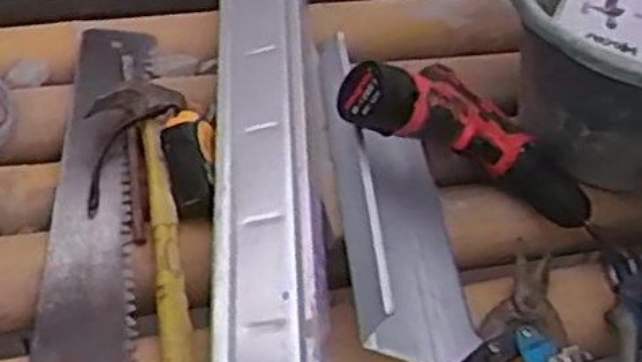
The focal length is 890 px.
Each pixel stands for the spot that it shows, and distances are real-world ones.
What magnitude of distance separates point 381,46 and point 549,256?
1.034 feet

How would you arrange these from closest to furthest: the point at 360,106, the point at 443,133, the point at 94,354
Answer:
the point at 94,354, the point at 360,106, the point at 443,133

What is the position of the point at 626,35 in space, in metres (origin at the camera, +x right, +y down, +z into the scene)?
(0.266, -0.127, 0.801)

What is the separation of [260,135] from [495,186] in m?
0.22

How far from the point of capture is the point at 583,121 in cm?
75.7

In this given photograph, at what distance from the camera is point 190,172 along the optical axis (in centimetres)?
67.9

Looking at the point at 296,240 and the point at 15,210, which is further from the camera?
the point at 15,210

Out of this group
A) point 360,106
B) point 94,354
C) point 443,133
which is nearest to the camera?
point 94,354

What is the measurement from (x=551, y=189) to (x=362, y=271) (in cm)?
21.9

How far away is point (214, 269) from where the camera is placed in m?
0.62

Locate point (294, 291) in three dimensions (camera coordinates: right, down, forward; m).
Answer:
(-0.018, 0.075, 0.599)

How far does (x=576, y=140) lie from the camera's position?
79.4 centimetres

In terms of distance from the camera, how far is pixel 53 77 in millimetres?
770

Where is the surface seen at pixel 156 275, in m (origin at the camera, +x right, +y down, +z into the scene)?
(-0.118, 0.068, 0.633)

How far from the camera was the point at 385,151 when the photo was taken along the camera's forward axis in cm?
72.4

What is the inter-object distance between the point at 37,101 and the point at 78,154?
0.259 ft

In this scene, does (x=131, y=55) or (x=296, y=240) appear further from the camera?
(x=131, y=55)

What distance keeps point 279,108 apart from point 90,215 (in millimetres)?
171

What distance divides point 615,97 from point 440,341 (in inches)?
9.55

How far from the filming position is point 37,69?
0.77 metres

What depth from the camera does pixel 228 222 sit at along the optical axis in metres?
0.64

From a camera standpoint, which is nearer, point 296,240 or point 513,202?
point 296,240

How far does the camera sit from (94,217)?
26.39 inches
